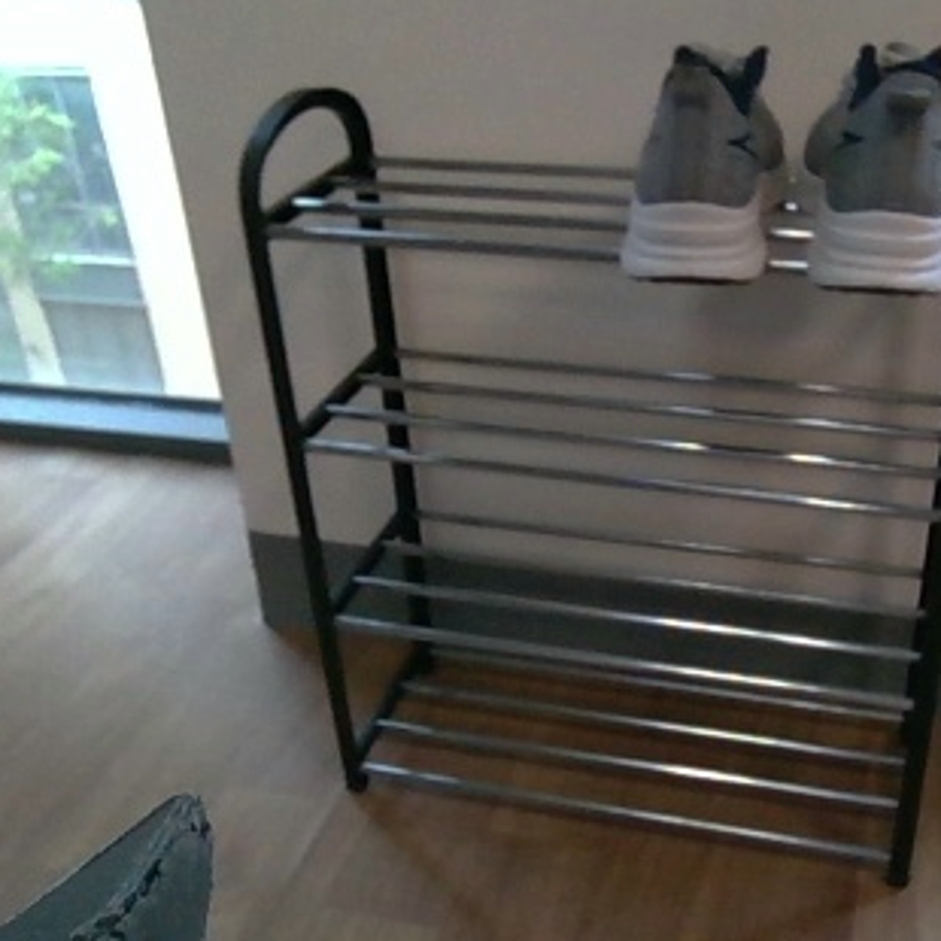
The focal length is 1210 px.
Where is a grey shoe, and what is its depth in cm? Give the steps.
Position in the image: (705, 186)
Endpoints: (690, 280), (722, 64)
Apparent size = √((722 − 690)² + (280 − 64)²) = 218 px
Actual size ≈ 12.9 cm
Depth = focal length × actual size / apparent size = 1210 × 12.9 / 218 = 71.6 cm
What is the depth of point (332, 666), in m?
1.073
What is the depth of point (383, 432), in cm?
111.8
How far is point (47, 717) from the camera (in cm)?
116.2
